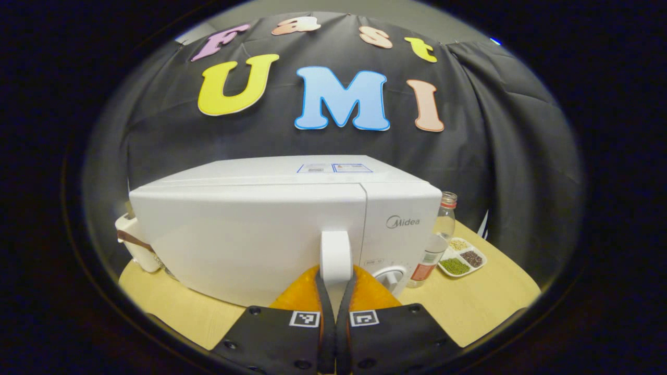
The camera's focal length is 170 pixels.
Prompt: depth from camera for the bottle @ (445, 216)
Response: It's about 21.7 cm away.

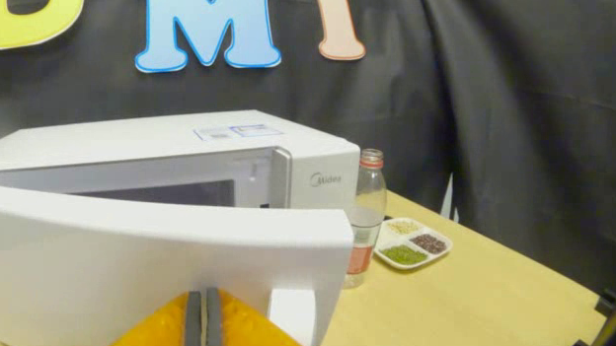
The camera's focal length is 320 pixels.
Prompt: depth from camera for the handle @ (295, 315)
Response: It's about 13.2 cm away.

